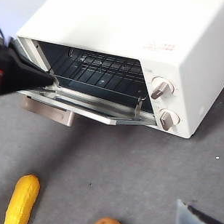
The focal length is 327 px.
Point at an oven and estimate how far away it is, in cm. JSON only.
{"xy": [143, 40], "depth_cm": 49.4}
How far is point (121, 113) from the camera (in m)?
0.645
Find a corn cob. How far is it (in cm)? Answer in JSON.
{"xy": [21, 206], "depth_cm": 61.0}
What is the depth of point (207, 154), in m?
0.574
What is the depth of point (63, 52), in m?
0.730
